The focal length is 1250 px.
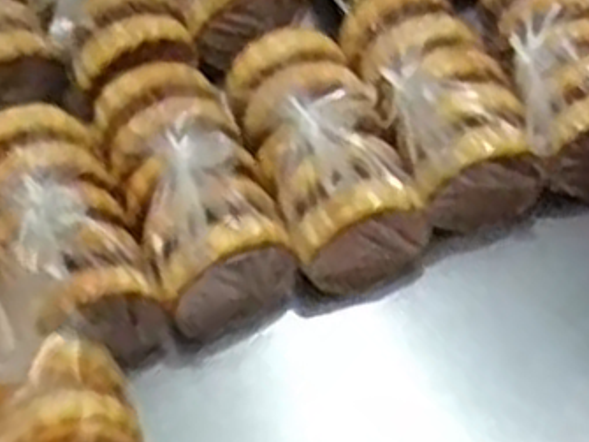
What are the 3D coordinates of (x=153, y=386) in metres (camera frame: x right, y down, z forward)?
(-0.078, 0.092, 0.707)

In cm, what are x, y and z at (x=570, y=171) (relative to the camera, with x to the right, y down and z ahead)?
(16.5, -2.9, 73.7)

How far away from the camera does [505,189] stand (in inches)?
28.06

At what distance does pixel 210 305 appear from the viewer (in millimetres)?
678

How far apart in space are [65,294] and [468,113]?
0.245 metres

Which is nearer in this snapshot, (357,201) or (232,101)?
(357,201)

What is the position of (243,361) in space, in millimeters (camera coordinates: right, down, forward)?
(-29, 80, 715)

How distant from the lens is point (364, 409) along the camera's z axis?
0.689 m

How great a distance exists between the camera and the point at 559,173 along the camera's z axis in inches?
29.17

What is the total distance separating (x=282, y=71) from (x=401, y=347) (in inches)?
6.97

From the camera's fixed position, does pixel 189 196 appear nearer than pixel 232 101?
Yes

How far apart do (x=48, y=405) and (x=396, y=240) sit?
0.689 feet

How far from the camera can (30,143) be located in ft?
2.327

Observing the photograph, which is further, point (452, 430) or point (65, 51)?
point (65, 51)

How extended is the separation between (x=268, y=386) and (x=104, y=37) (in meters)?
0.235

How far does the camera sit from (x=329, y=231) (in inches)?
26.92

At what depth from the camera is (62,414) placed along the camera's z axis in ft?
2.006

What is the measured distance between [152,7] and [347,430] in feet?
0.943

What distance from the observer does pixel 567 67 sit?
0.725 meters

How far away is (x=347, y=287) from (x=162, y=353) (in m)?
0.113

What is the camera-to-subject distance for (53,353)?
63.3 centimetres
